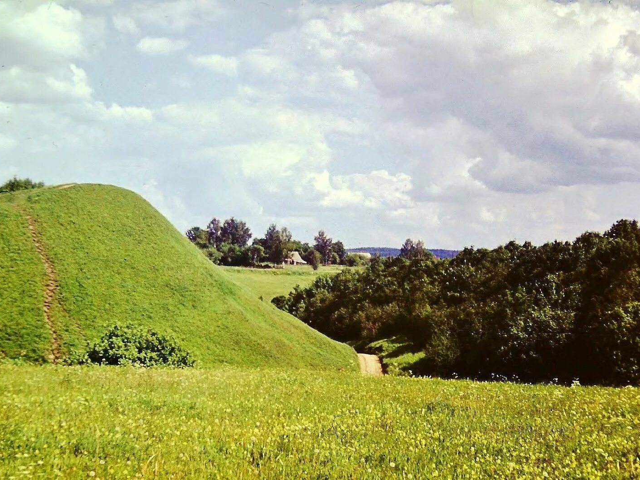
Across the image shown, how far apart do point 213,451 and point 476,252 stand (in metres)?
56.7

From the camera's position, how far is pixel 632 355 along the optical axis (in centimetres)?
2687

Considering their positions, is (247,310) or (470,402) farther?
(247,310)

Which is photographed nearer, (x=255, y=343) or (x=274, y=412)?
(x=274, y=412)

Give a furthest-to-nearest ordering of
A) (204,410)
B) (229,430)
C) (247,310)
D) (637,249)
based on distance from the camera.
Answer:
(247,310) > (637,249) > (204,410) > (229,430)

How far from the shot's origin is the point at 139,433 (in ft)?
32.3

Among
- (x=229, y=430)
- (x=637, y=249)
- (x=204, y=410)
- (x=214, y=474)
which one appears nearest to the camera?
(x=214, y=474)

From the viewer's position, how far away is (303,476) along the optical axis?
318 inches

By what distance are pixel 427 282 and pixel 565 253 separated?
67.3ft

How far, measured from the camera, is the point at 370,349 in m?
54.0

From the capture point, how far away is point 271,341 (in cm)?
4046

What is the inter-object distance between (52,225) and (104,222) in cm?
444

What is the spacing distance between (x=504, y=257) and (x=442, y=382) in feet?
121

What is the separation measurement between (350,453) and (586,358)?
26305 mm

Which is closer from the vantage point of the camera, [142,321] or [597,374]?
[597,374]

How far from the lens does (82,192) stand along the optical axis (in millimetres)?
45200

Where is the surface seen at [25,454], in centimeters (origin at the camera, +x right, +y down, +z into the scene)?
(-512, 374, 801)

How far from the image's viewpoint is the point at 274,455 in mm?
9031

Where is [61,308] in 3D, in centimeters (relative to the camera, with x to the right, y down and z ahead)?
(-1797, 478, 3185)

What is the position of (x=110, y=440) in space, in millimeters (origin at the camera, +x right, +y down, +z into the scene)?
(-4180, 4018, 9122)

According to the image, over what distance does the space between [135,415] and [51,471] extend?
4169 mm

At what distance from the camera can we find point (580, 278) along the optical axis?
1450 inches

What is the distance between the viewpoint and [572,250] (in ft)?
137
